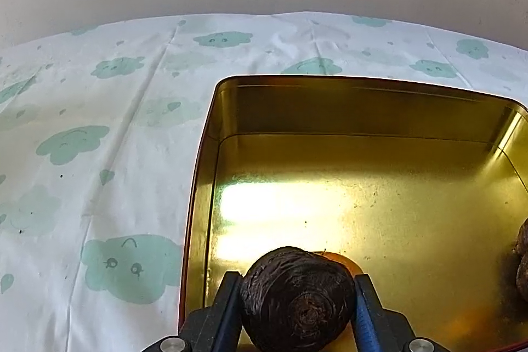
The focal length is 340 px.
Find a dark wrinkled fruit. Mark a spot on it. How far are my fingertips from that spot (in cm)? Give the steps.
Where the fingertips would meet: at (295, 282), depth ≈ 13.1 cm
Dark wrinkled fruit: at (294, 319), depth ≈ 10.1 cm
Ahead = object depth - fingertip depth = 10.1 - 13.1 = -3.0 cm
Right of the fingertips ≈ -0.1 cm
Down from the fingertips ≈ 0.5 cm
Total distance = √(ahead² + right² + down²) = √((-3.0)² + (-0.1)² + 0.5²) = 3.0 cm
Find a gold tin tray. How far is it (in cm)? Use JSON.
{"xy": [365, 108], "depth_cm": 22.9}
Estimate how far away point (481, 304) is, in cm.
16.5
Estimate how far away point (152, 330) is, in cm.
14.4
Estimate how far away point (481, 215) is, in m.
0.21
